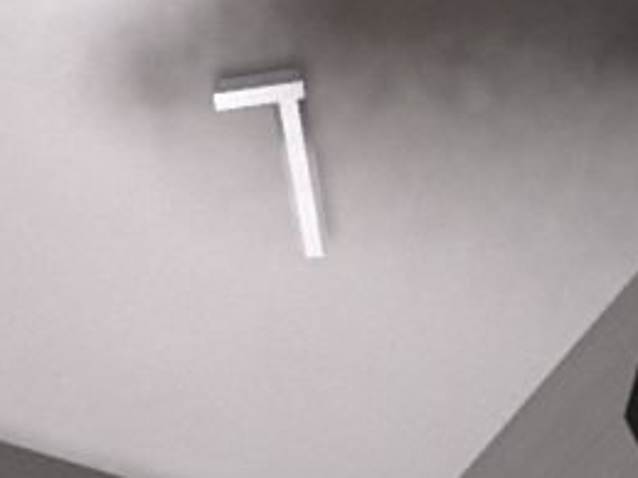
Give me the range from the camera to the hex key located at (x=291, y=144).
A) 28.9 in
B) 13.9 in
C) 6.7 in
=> C
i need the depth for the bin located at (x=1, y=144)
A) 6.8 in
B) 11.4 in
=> A
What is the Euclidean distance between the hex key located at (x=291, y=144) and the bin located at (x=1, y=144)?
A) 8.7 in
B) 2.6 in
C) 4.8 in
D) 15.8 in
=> B
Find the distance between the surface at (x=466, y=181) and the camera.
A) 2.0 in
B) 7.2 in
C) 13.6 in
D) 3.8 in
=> B
